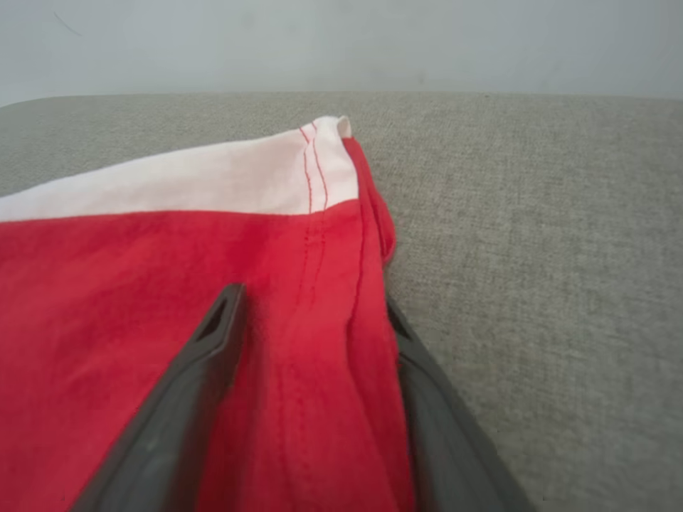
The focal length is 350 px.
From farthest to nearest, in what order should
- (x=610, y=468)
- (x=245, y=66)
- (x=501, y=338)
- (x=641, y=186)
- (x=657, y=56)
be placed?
(x=245, y=66)
(x=657, y=56)
(x=641, y=186)
(x=501, y=338)
(x=610, y=468)

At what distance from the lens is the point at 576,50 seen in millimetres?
243

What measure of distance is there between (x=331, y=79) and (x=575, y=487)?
12.52 inches

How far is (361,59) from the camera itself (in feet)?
0.948

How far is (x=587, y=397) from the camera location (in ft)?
0.276

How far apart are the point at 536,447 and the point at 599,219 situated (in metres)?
0.081

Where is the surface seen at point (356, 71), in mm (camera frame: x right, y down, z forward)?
(12, -157, 298)

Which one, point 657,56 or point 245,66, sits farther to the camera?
point 245,66

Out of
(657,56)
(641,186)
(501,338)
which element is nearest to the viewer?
(501,338)

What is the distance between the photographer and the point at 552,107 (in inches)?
6.56

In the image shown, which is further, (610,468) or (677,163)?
(677,163)

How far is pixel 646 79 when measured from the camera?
243 millimetres

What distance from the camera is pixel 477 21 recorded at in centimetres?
24.6

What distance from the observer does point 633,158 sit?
0.137m

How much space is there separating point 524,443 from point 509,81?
275 millimetres

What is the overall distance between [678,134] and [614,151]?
3.0 cm

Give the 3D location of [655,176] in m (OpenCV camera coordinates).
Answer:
(0.112, -0.028, 0.129)

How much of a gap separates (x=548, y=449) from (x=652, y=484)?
0.067 feet

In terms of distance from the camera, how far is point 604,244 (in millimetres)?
113

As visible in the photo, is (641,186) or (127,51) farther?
(127,51)

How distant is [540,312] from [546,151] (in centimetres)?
8.0

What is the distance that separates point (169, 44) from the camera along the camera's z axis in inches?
12.80

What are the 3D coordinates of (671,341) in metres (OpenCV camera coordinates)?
(0.083, 0.022, 0.091)
